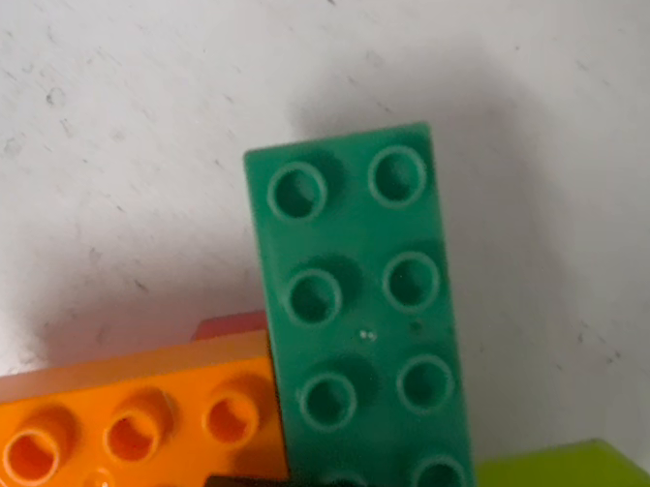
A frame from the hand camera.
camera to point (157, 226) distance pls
approximately 0.142 meters
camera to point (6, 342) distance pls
approximately 0.141 meters
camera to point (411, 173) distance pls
approximately 0.110 meters
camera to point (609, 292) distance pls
approximately 0.155 meters
